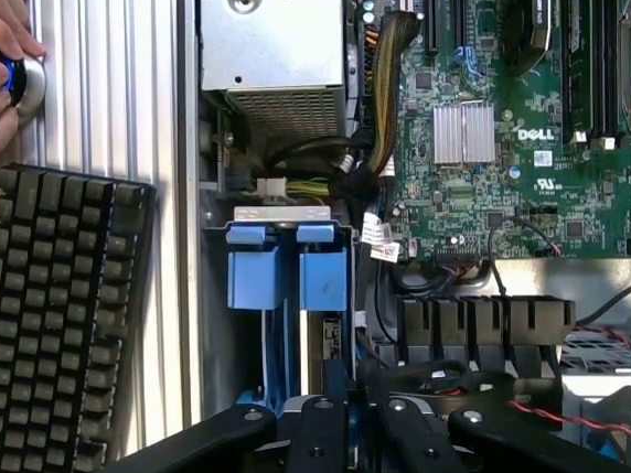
The camera is separated from the surface at 472,315 by 256mm.
Taking depth into account, the disk at 331,341 and the green motherboard at 519,137 are 226mm apart.
The depth at the black keyboard at 61,324 is 340mm.
Of the green motherboard at 519,137 and the disk at 331,341, the lower depth value goes to the disk.
From the viewpoint of this photo, the surface at 595,129 is 304mm away.
The range from the camera to the surface at 576,108 is 307mm.
The surface at 447,249 is at a depth of 329mm.
The distance from the camera to the surface at 51,428 comes out to 342mm.
